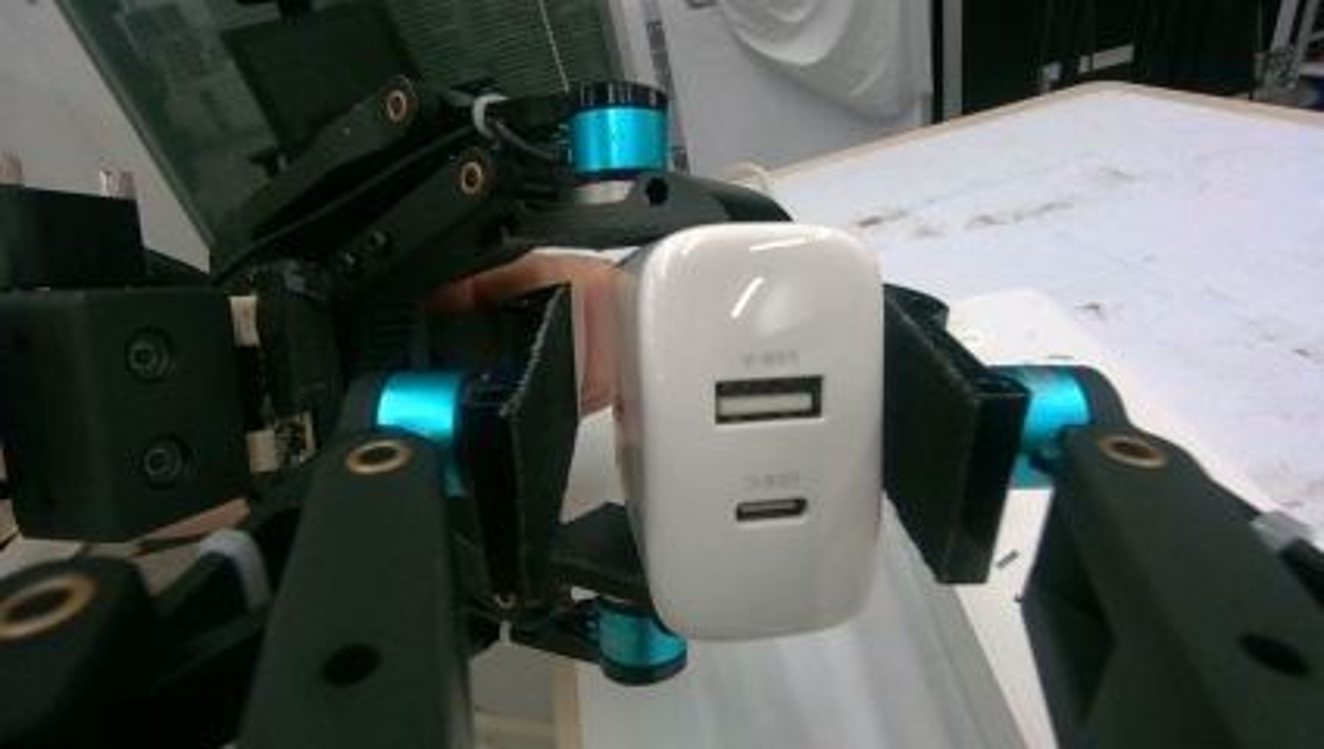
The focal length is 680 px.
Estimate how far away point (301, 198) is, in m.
0.128
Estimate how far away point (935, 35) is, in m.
1.732
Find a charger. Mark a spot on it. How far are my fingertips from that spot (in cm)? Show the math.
Where the fingertips would meet: at (715, 413), depth ≈ 11.2 cm
Charger: at (747, 298), depth ≈ 7.3 cm
Ahead = object depth − fingertip depth = 7.3 − 11.2 = -3.9 cm
Right of the fingertips ≈ 0.0 cm
Down from the fingertips ≈ -1.5 cm
Straight-line distance = √(ahead² + right² + down²) = √((-3.9)² + 0.0² + (-1.5)²) = 4.2 cm
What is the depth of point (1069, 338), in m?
0.251
